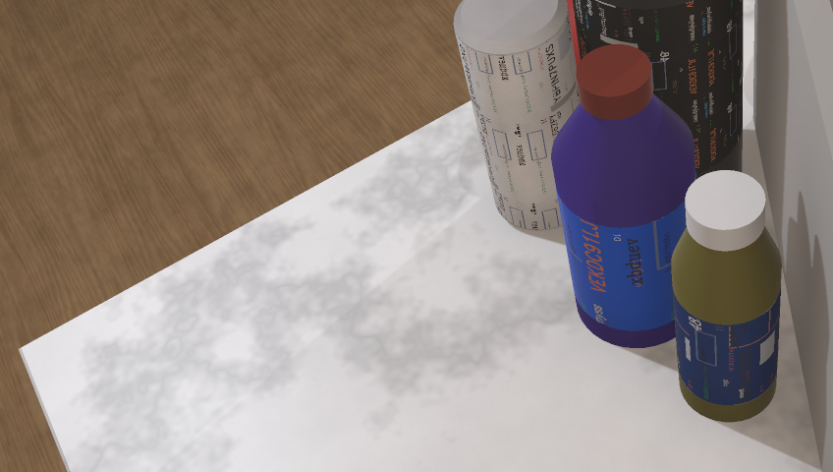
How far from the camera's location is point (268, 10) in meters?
2.064

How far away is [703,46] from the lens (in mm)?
534

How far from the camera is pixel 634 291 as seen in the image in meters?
0.551

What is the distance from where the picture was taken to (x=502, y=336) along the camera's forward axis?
0.607 meters

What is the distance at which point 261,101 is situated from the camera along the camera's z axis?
1.922 metres

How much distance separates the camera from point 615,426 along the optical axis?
56.3 cm

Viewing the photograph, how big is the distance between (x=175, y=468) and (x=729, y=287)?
0.285 metres

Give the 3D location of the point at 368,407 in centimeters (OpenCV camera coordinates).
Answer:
(-2.3, 8.4, 59.7)

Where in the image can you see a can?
(520, 98)

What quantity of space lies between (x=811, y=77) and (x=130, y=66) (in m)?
1.732

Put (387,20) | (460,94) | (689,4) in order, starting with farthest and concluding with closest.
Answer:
(387,20) → (460,94) → (689,4)

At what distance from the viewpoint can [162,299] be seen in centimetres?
66.8

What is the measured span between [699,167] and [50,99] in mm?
1635

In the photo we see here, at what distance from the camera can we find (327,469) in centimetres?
57.9

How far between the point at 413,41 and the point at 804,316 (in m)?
1.456

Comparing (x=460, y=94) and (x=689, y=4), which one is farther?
(x=460, y=94)

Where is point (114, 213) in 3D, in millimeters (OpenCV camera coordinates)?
(-455, -33, 1831)
